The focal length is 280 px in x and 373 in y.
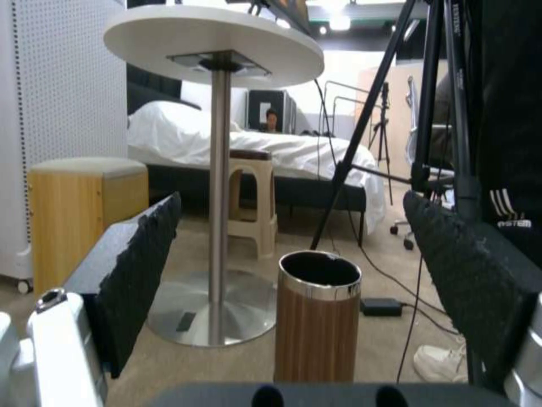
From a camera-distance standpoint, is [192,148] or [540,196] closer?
[540,196]

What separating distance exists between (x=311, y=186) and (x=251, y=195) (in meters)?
0.422

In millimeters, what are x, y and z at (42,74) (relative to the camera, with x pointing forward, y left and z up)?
(1065, 887, 372)

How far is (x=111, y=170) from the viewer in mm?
930

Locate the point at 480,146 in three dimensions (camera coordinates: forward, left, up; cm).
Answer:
(50.7, -39.3, 7.9)

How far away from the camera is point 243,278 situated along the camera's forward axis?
1.290m

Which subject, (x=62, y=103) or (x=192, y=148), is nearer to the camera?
(x=62, y=103)

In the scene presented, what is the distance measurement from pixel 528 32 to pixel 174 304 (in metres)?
1.119

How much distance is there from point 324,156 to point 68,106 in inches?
56.29

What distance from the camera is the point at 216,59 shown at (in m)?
0.910

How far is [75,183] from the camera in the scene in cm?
86.7

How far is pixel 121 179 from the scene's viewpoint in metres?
0.982

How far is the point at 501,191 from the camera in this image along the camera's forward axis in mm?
498

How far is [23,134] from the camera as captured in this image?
102.8 cm

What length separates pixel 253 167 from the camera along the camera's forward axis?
1589mm

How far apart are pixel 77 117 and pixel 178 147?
104.1cm

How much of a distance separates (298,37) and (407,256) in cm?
134.1

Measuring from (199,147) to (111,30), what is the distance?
1441 millimetres

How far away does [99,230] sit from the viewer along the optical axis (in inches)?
34.87

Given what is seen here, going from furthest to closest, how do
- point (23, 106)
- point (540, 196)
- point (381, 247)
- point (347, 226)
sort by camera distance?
1. point (347, 226)
2. point (381, 247)
3. point (23, 106)
4. point (540, 196)

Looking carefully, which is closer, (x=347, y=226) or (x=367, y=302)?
(x=367, y=302)

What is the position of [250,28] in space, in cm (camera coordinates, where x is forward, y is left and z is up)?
(68.7, 4.9, 32.7)

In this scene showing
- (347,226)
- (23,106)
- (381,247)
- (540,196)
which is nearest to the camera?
(540,196)
